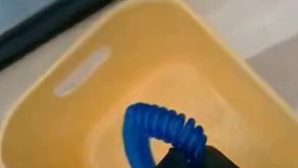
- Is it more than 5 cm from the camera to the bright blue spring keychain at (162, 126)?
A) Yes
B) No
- A
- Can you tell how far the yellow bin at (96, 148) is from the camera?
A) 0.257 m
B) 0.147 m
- A
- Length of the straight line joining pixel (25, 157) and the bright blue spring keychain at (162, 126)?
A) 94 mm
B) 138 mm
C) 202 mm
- B
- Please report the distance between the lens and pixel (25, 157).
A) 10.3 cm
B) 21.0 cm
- B
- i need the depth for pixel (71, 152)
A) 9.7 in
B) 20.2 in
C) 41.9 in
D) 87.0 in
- A
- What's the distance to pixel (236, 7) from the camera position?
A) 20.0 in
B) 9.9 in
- B
